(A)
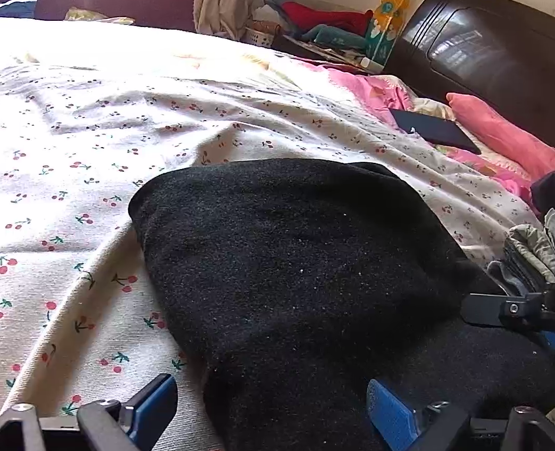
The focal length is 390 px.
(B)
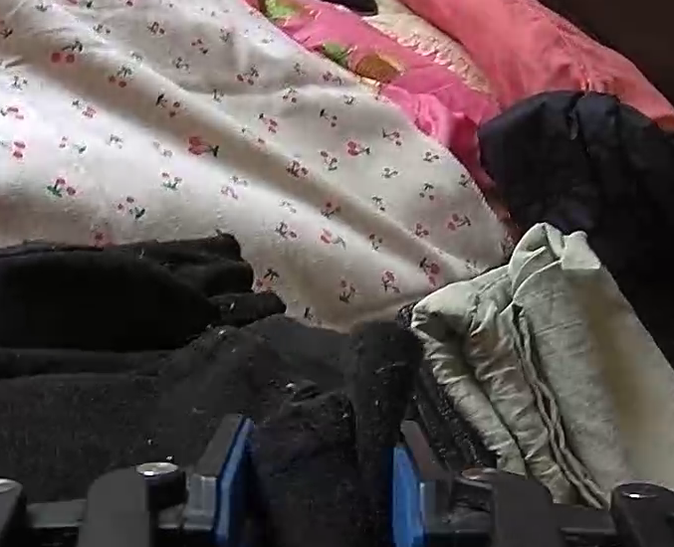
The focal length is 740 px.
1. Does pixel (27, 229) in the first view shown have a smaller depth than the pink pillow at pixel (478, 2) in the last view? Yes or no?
yes
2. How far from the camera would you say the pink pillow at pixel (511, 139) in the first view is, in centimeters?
70.6
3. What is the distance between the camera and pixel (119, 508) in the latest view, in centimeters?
9.0
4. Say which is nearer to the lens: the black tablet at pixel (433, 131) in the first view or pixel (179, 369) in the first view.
pixel (179, 369) in the first view
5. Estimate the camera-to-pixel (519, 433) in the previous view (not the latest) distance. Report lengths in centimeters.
7.0
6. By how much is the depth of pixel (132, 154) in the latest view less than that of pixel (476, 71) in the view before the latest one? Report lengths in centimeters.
76.3
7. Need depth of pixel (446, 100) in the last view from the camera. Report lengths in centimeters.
61.2
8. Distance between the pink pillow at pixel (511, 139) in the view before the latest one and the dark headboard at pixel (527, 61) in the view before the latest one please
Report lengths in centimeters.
52.7
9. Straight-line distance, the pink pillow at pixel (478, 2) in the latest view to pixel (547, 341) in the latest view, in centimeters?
40.2
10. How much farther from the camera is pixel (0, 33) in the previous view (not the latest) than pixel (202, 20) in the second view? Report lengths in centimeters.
8.2
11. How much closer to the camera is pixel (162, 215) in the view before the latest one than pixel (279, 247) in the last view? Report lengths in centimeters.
17.4
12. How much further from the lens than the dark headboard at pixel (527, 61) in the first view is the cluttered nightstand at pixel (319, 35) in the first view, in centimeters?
60.9
